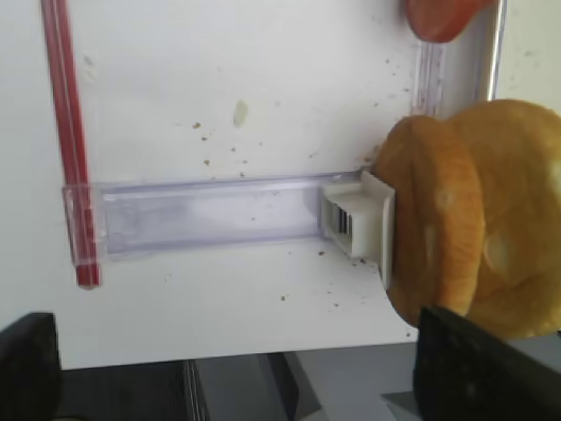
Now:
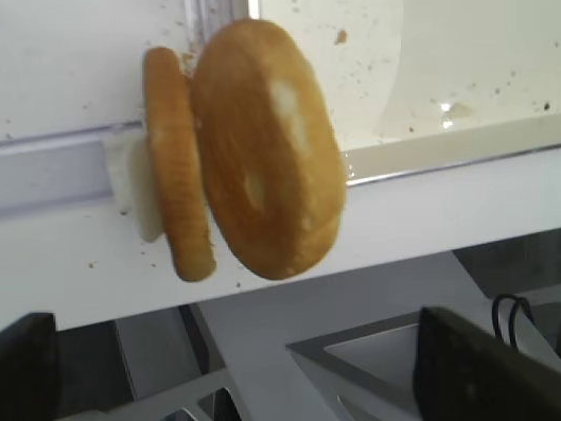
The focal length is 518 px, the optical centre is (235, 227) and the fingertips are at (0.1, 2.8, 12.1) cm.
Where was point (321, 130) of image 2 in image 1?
out of view
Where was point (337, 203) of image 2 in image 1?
out of view
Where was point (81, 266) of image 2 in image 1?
[274, 298]
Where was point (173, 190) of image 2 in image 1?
[459, 250]
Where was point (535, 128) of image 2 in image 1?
out of view
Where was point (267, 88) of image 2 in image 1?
[547, 167]
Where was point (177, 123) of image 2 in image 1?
[469, 191]
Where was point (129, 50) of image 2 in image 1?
[356, 110]
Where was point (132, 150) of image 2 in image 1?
[389, 204]
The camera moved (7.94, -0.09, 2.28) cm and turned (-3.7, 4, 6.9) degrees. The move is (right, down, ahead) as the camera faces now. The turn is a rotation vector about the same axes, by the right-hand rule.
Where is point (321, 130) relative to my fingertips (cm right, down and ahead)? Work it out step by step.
Same point in image 1: out of view, so can't triangulate
Estimated depth ~ 15.5 cm
Right of the camera = (x - centre x) * depth / focal length = (321 - 235) * 15.5 / 518 = 2.6 cm
Down from the camera = (y - centre y) * depth / focal length = (130 - 227) * 15.5 / 518 = -2.9 cm
Offset = (right, down, depth) - fingertips = (2.6, -2.9, 15.5) - (0.1, 2.8, 12.1) = (2.5, -5.7, 3.4) cm
Would closing now pinch that exact spot? no
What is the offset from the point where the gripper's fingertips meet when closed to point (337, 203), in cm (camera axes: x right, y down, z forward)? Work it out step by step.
Same point in image 1: out of view, so can't triangulate
Estimated depth ~ 16.1 cm
Right of the camera = (x - centre x) * depth / focal length = (337 - 235) * 16.1 / 518 = 3.2 cm
Down from the camera = (y - centre y) * depth / focal length = (203 - 227) * 16.1 / 518 = -0.7 cm
Offset = (right, down, depth) - fingertips = (3.2, -0.7, 16.1) - (0.1, 2.8, 12.1) = (3.1, -3.5, 4.0) cm
Would closing now pinch that exact spot? no
